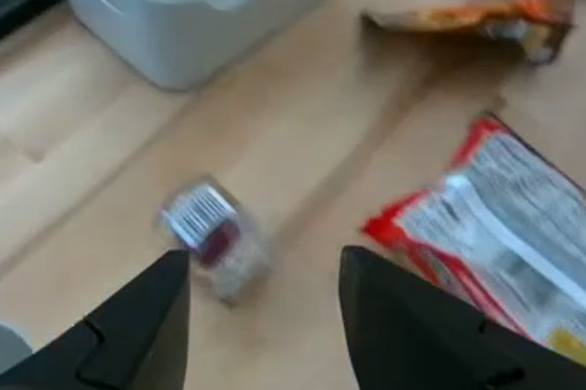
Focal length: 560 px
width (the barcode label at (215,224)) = 29mm
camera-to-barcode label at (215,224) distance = 266mm
